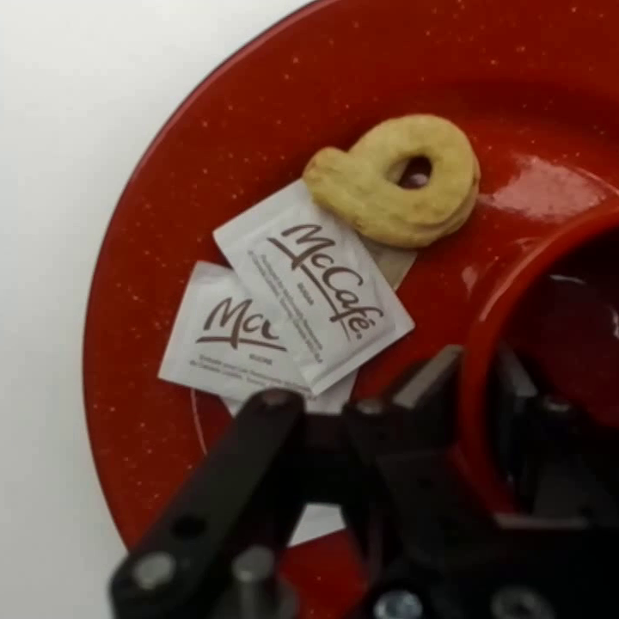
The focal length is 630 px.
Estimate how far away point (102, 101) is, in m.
0.220
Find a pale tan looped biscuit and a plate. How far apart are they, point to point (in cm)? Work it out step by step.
Pale tan looped biscuit: at (400, 216), depth ≈ 20.0 cm
Plate: at (613, 97), depth ≈ 19.8 cm
Difference across the image ≈ 7.6 cm
Depth difference = 20.0 - 19.8 = 0.2 cm
Distance = √(difference across the image² + depth difference²) = √(7.6² + 0.2²) = 7.6 cm
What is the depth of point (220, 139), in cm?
20.3
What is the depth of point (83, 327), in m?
0.209
